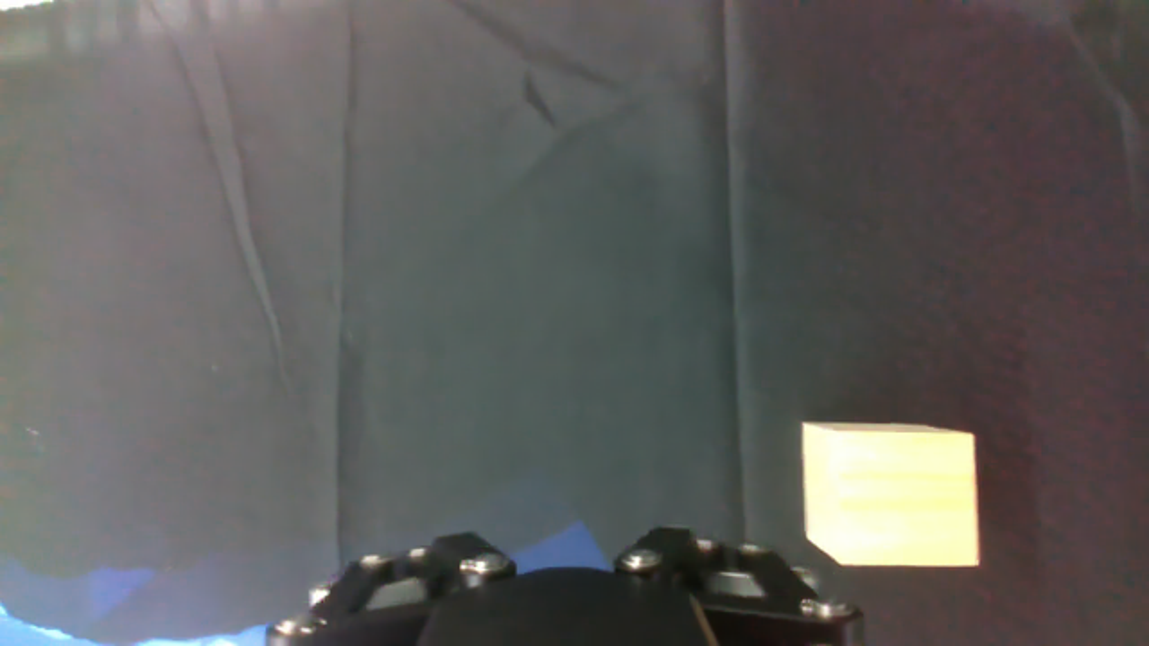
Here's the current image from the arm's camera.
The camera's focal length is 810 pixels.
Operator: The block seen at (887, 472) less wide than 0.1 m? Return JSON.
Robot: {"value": true}
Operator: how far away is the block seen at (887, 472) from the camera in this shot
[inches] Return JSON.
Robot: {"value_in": 14.4}
